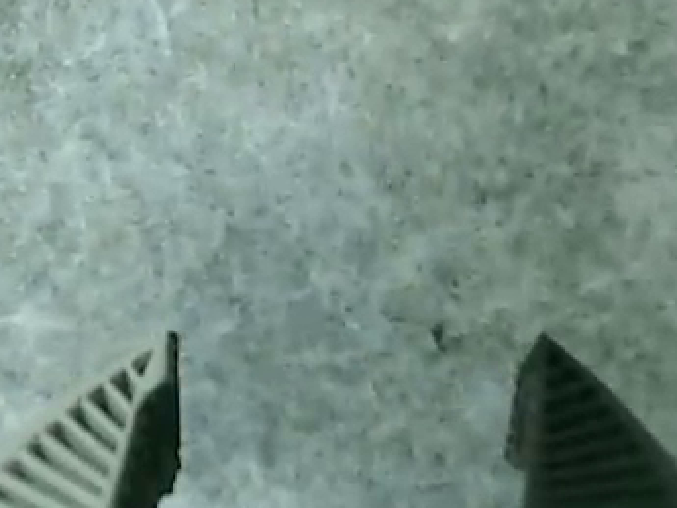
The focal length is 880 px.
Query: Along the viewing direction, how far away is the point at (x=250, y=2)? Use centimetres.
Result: ~14.4 cm
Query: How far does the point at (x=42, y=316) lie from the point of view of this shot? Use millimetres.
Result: ~142 mm
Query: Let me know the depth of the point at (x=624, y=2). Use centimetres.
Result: ~14.7 cm
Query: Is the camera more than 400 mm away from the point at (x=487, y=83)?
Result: no
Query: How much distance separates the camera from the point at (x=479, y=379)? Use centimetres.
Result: ~14.6 cm
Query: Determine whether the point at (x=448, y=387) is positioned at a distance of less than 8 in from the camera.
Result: yes
